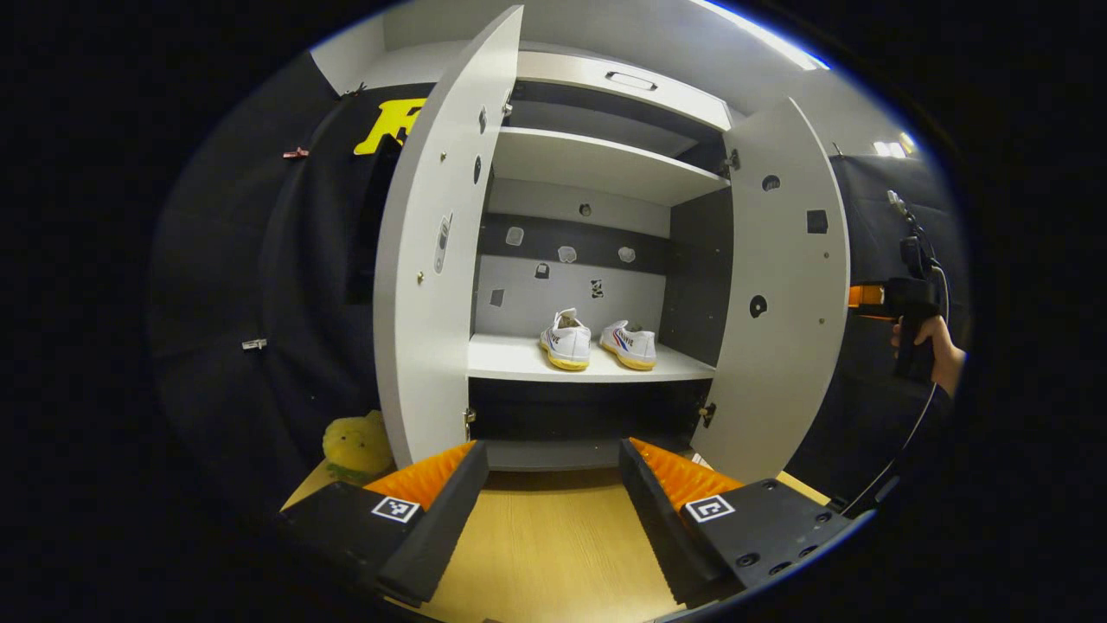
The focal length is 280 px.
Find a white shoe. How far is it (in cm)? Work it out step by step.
Position in the image: (566, 336)
Opposite edges: (549, 356), (588, 329)
Apparent size = sqrt((588 - 549)^2 + (356 - 329)^2) = 47 px
Actual size ≈ 8.2 cm
Distance from the camera = focal length * actual size / apparent size = 280 * 8.2 / 47 = 48.9 cm
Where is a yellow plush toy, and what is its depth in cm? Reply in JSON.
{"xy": [355, 438], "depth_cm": 41.4}
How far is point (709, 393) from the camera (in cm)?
47.4
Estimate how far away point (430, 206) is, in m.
0.164
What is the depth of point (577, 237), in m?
0.665
